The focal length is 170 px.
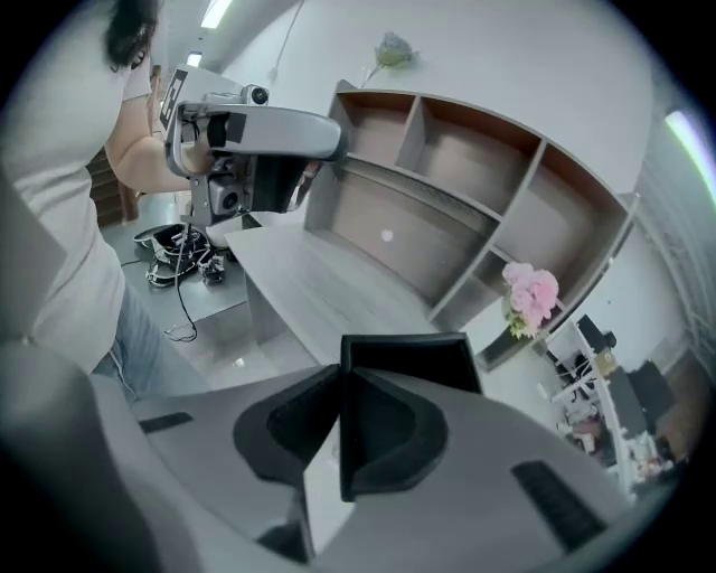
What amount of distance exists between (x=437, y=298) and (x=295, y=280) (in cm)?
48.5

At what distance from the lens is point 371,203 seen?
0.607 meters

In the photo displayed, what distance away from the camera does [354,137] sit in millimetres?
538

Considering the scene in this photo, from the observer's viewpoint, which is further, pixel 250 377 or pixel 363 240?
pixel 250 377

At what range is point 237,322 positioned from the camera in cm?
88.5

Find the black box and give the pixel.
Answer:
(408, 356)

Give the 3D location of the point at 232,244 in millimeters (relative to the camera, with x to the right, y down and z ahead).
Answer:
(-385, -137, 478)

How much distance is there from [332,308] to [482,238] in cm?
46.7

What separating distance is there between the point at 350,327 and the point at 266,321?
0.674 meters

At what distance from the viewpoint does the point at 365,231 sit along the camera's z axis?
677mm

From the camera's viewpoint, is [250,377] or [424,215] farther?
[250,377]

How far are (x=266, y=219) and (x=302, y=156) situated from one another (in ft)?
4.805

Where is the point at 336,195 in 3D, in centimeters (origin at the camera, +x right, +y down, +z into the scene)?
(-6.1, -40.5, 69.4)

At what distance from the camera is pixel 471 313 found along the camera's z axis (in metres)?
0.495

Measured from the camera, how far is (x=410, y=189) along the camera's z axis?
0.484 meters

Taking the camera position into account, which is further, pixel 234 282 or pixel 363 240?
pixel 234 282

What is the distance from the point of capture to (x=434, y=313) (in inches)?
18.00

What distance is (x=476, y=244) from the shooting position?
0.424 meters
